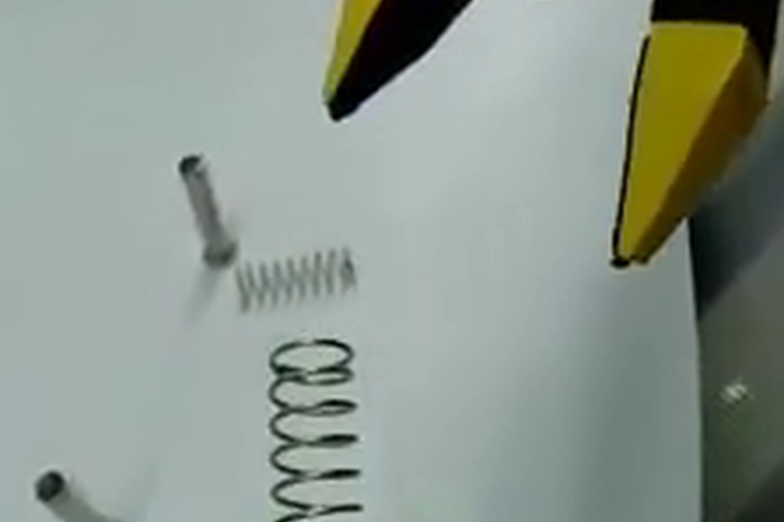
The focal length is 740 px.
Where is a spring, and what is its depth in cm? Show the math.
Location: (323, 275)
Edges: (240, 288), (354, 269)
Size in the image = √((354 - 240)² + (288 - 269)²) = 116 px
Real size ≈ 5.2 cm
Distance from the camera = focal length × real size / size in the image = 740 × 5.2 / 116 = 33.2 cm
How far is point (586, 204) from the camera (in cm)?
33.8
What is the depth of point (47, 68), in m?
0.49
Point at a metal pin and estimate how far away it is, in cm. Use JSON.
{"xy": [57, 492], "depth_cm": 20.9}
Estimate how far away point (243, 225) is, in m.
0.36
